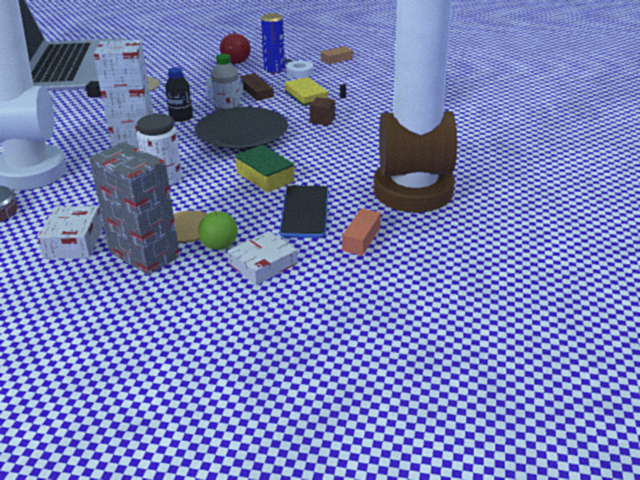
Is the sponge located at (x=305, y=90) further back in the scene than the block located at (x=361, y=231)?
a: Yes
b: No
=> a
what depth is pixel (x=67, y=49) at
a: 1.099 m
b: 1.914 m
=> b
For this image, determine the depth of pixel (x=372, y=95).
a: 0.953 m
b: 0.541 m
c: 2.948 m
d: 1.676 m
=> d
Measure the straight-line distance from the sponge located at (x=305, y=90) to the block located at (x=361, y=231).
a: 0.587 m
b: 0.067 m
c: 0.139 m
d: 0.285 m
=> a
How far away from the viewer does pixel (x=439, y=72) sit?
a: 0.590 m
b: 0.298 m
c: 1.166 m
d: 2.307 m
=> c
